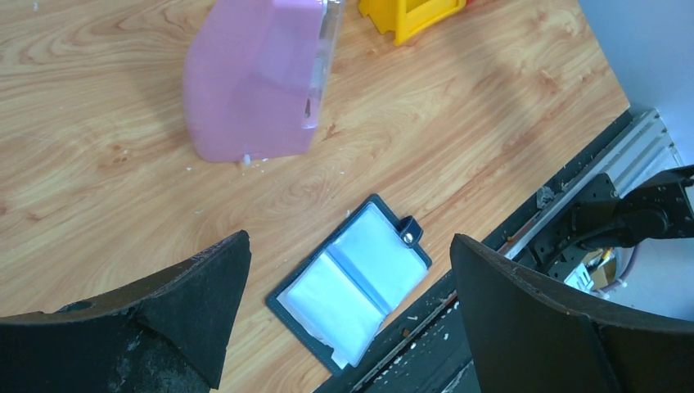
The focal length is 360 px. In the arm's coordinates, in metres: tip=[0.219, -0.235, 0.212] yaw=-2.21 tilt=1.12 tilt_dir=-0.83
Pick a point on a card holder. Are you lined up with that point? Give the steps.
Card holder: at (333, 300)
Where the gripper would land, going straight down: (273, 255)
Error right in the image ≈ 0.057 m
Error up in the image ≈ -0.041 m
Image right, in the arm's axes = (cos(yaw), sin(yaw)) = (cos(-2.21), sin(-2.21)) = (-0.597, -0.803)
Image up, in the arm's axes = (-sin(yaw), cos(yaw)) = (0.803, -0.597)
Move = error right * image right + error up * image up = 0.057 * (-0.597, -0.803) + (-0.041) * (0.803, -0.597) = (-0.067, -0.021) m
Goal = tip + move = (0.219, -0.235) + (-0.067, -0.021) = (0.152, -0.256) m
Distance to move = sqrt((-0.067)^2 + (-0.021)^2) = 0.070 m
Lined up (within 0.02 m)? 0.070 >= 0.02, so no
